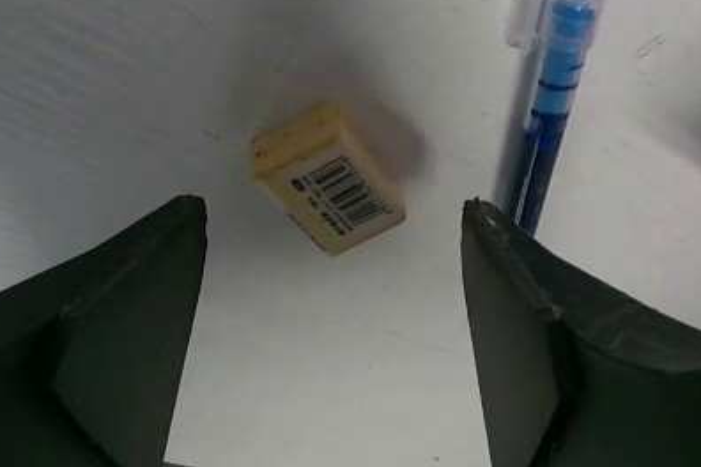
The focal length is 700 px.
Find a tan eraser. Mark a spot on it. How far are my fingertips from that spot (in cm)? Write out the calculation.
Where the fingertips would meet: at (329, 214), depth ~ 14.9 cm
Tan eraser: at (326, 176), depth ~ 14.9 cm
Ahead = object depth - fingertip depth = 14.9 - 14.9 = 0.0 cm
Right of the fingertips ~ -0.1 cm
Down from the fingertips ~ -0.8 cm
Straight-line distance = sqrt(ahead**2 + right**2 + down**2) = sqrt(0.0**2 + (-0.1)**2 + (-0.8)**2) = 0.8 cm
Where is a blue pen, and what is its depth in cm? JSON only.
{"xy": [554, 76], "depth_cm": 14.7}
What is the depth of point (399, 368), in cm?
22.1
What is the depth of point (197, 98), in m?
0.147
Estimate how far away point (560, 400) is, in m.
0.073
